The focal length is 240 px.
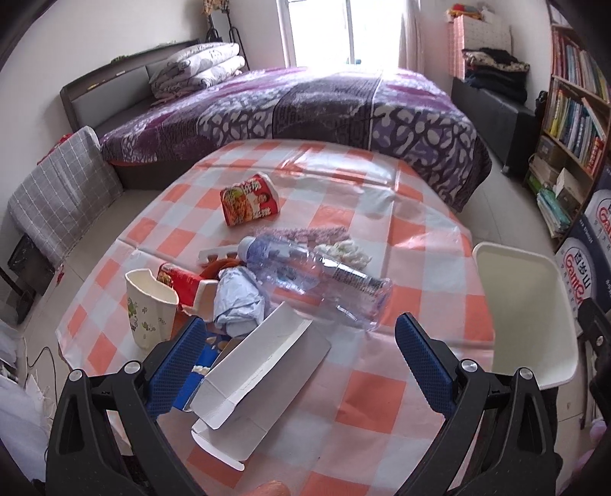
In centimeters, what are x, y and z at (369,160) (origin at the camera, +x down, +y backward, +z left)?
(-18.8, -44.3, -14.0)

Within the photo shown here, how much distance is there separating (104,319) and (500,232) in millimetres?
1096

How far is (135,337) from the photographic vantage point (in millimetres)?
212

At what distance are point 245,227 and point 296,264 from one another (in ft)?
0.499

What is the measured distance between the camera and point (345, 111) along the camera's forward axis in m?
0.493

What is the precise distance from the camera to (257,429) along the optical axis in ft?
0.486

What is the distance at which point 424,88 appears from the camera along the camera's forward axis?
0.651 m

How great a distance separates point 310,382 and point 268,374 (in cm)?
5.1

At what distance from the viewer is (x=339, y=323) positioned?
237 millimetres

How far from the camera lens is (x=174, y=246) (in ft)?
1.115

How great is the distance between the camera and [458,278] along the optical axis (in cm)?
23.9

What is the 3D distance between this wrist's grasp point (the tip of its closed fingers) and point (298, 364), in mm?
91

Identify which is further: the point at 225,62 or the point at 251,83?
the point at 225,62

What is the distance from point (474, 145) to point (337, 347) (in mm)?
579

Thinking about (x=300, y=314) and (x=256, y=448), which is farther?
(x=300, y=314)

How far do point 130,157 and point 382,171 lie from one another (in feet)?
3.612

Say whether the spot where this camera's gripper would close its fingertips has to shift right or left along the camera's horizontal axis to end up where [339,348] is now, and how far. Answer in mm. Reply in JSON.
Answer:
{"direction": "right", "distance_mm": 38}

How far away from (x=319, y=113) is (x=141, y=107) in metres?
1.701

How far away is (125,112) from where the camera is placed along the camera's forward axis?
1.149m

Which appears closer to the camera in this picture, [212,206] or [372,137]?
[212,206]

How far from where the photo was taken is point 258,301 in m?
0.219

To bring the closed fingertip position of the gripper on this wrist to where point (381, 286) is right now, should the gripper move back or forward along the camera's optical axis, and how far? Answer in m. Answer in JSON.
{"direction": "forward", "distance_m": 0.057}

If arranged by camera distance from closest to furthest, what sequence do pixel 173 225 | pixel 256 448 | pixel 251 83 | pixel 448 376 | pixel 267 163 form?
pixel 448 376, pixel 256 448, pixel 173 225, pixel 267 163, pixel 251 83

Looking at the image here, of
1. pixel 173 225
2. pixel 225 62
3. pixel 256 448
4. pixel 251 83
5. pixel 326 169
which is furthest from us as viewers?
pixel 225 62

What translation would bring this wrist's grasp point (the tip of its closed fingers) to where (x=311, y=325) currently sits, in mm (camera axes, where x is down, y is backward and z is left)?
(34, -84, -11)

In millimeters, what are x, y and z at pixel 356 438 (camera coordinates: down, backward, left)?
(166, -157, -50)

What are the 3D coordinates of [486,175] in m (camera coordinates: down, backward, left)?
(-0.208, -0.461, -0.500)
